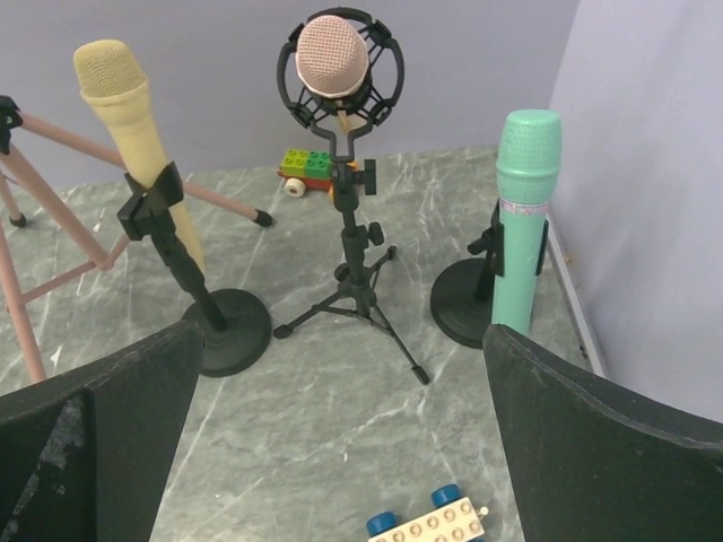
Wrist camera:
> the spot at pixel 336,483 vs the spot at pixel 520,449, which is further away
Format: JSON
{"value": "spot at pixel 336,483"}
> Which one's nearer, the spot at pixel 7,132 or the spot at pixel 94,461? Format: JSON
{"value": "spot at pixel 94,461"}
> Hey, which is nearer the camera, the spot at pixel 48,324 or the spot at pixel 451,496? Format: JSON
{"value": "spot at pixel 451,496"}
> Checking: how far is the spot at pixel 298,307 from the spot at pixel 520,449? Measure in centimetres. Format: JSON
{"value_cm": 48.7}
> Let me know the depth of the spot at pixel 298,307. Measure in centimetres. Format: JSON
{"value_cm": 58.7}
